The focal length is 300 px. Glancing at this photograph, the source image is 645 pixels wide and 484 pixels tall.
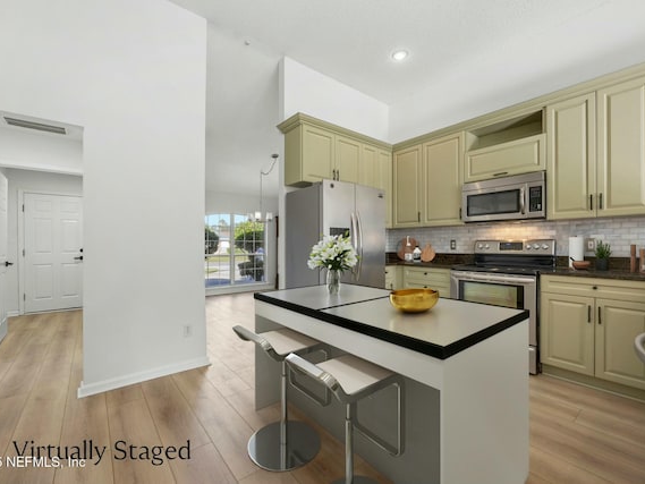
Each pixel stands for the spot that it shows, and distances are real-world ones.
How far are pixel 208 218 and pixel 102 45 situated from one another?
5326mm

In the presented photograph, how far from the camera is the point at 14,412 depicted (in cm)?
207

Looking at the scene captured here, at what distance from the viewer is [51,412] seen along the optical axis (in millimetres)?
2087

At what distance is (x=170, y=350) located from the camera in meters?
2.71

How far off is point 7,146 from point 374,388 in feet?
14.8

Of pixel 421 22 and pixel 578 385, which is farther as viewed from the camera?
pixel 421 22

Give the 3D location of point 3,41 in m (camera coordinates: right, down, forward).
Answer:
(-2.20, -1.38, 2.11)

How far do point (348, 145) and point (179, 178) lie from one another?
6.23 feet

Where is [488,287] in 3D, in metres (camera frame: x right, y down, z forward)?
(1.57, 0.43, 2.88)

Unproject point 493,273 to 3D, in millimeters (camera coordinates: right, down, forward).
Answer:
(1587, 295, 2821)

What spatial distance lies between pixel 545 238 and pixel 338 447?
279 cm

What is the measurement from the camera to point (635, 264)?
2.46 meters

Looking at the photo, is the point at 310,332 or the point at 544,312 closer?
the point at 310,332

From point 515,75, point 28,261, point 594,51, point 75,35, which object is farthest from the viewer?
point 28,261

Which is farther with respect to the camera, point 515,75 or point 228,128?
point 228,128

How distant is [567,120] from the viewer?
8.73ft

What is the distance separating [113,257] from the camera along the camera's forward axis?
8.09ft

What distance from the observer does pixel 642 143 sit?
2.31m

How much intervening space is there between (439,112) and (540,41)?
118cm

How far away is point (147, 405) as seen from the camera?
2.17 meters

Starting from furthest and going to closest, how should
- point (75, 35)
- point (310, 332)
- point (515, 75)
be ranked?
point (515, 75) > point (75, 35) > point (310, 332)

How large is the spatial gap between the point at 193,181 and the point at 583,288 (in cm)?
341

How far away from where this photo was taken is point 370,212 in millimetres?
3497
